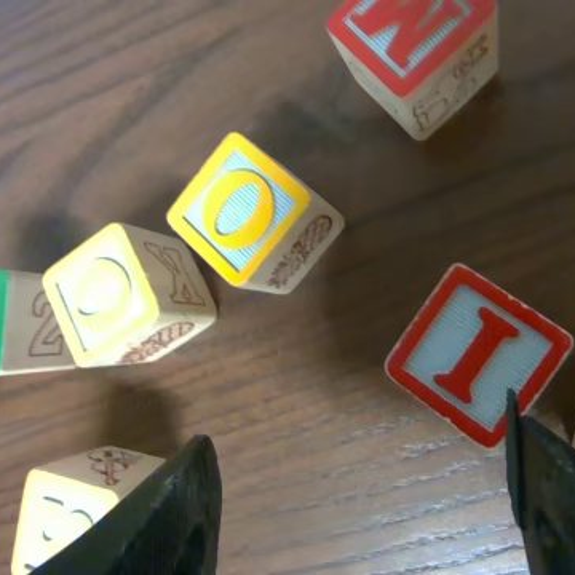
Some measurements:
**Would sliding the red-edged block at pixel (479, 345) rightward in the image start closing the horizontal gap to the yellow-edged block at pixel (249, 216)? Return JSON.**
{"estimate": "no"}

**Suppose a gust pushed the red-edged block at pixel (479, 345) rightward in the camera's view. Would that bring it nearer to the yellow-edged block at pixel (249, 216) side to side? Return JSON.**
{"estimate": "no"}

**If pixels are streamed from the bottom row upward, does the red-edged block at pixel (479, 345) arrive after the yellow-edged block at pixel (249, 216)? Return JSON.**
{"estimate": "no"}

